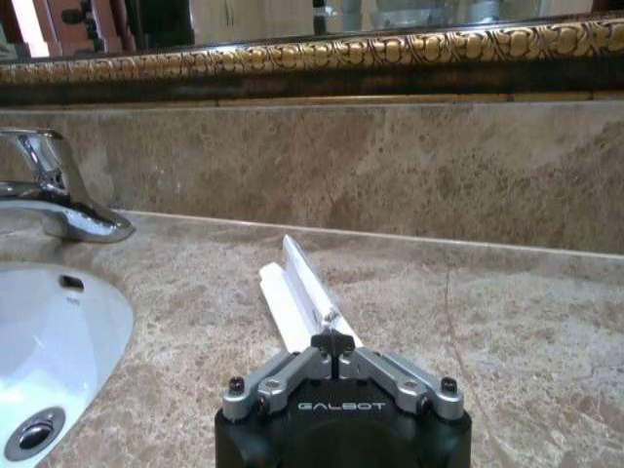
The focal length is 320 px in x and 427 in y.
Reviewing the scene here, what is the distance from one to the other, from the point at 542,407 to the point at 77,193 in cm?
55.0

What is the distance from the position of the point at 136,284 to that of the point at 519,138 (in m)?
0.44

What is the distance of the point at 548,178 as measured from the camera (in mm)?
334

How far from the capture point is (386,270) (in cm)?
34.5

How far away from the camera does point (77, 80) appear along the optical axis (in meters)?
0.47

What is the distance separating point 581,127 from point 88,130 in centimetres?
65.3

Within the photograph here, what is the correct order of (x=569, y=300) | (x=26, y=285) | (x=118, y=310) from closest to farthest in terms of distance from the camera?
1. (x=569, y=300)
2. (x=118, y=310)
3. (x=26, y=285)

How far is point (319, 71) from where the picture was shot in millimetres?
369

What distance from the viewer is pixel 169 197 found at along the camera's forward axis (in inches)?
19.08

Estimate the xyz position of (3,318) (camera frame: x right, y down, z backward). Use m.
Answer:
(-0.419, 0.079, -0.424)

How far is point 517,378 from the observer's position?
23.1cm

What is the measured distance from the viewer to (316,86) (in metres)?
0.38

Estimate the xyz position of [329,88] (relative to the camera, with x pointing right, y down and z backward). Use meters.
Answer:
(0.017, -0.135, -0.375)

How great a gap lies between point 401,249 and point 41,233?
0.53 m

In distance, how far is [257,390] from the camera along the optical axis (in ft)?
0.41

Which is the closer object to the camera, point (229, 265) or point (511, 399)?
point (511, 399)

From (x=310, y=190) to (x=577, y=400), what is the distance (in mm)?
302

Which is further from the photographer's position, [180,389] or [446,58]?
[446,58]

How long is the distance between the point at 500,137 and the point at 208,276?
341 millimetres

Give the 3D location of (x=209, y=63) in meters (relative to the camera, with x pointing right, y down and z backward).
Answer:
(-0.135, -0.169, -0.402)

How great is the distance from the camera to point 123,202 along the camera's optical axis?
515mm

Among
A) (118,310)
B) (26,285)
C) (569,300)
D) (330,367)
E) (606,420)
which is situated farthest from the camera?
(26,285)

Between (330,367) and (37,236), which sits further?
(37,236)
